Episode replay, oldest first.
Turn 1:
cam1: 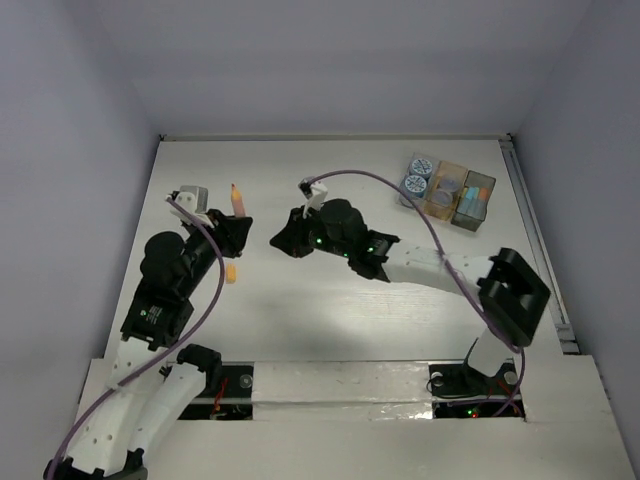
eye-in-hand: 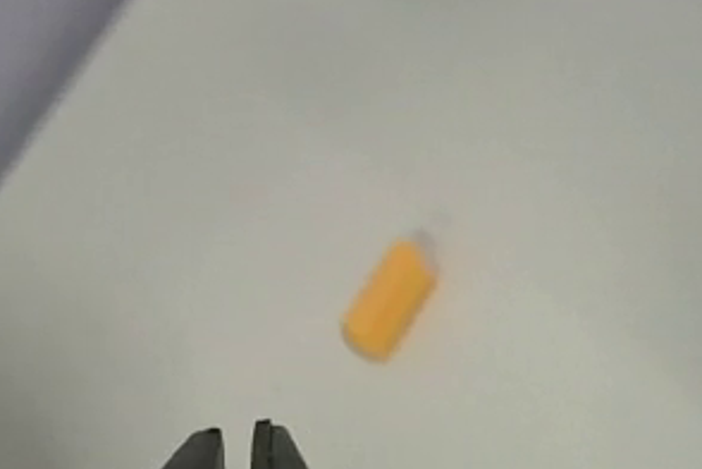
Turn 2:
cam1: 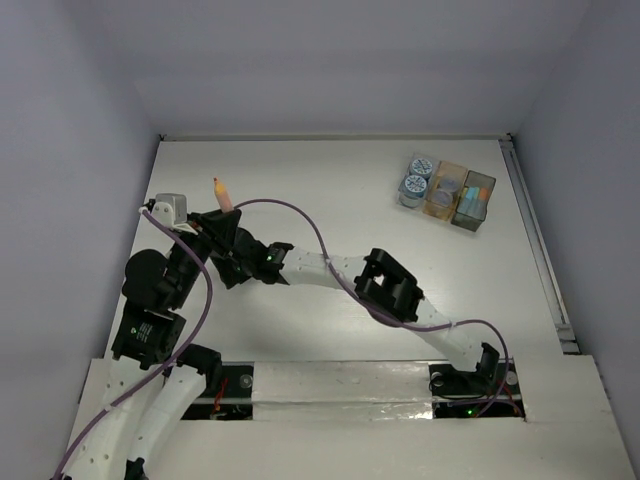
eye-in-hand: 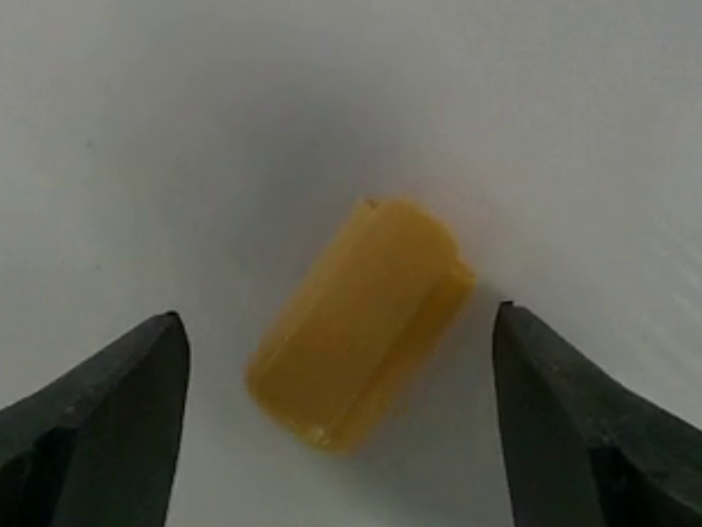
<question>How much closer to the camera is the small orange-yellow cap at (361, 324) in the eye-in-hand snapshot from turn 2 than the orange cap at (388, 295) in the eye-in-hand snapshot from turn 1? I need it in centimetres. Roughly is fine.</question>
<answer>22</answer>
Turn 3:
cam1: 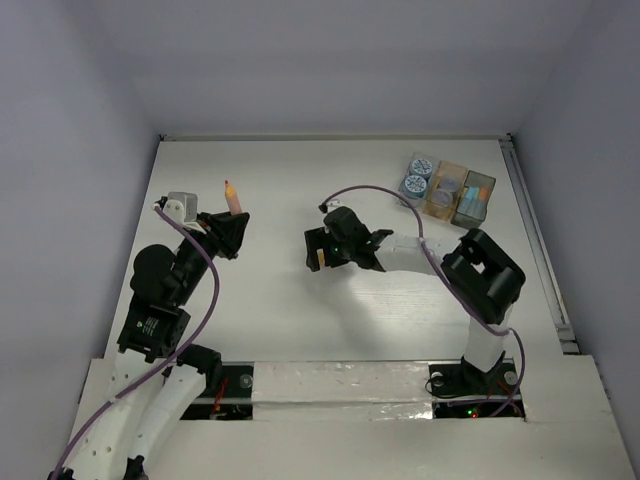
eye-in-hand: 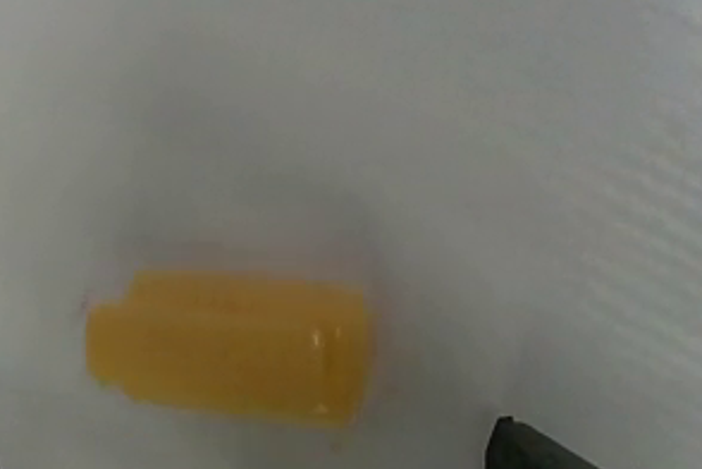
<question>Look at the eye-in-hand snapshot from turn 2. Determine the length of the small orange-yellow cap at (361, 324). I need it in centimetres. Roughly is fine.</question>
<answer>4</answer>
